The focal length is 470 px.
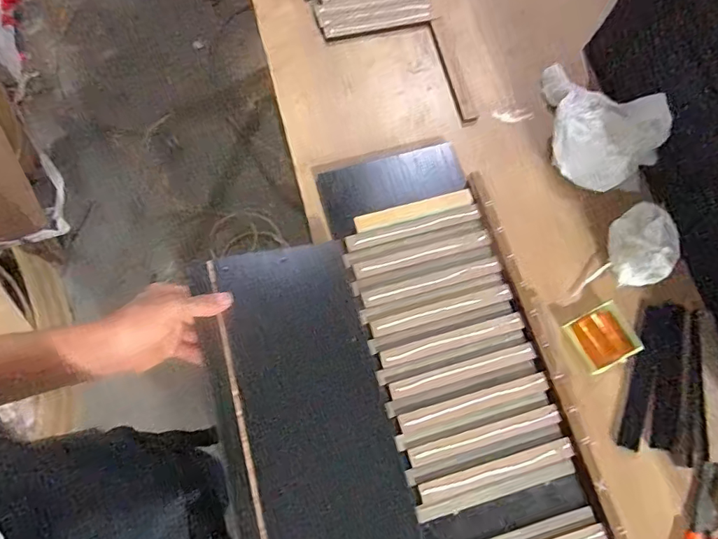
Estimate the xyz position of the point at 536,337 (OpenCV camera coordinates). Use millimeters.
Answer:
(208, 79, 547)

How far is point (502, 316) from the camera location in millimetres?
557

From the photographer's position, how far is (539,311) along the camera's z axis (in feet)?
1.86

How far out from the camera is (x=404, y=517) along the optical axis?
492mm

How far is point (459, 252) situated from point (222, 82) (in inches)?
58.86

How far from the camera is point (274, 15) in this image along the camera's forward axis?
71.8 centimetres

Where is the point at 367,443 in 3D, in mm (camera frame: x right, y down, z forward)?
(10, 193, 517)

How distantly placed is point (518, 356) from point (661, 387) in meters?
0.17

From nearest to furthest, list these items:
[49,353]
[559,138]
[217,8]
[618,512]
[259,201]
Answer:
[49,353]
[618,512]
[559,138]
[259,201]
[217,8]

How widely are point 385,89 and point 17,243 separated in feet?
4.19

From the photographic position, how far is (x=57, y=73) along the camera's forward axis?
1765mm

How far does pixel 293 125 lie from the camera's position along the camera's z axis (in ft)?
2.15

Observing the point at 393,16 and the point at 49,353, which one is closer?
the point at 49,353

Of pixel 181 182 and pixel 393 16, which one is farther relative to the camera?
pixel 181 182

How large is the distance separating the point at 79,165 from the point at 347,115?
1421 millimetres

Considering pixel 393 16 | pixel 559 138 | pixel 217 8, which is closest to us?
pixel 559 138

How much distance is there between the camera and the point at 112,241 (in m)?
1.59

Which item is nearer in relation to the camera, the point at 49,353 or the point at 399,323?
the point at 49,353

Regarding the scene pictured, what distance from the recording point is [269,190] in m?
1.63

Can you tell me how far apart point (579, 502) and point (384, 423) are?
22.2 cm

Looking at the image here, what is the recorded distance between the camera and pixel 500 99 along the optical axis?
68.0 cm

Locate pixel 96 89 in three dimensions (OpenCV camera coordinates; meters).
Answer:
(-0.995, -0.680, 1.792)

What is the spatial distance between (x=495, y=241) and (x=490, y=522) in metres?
0.32
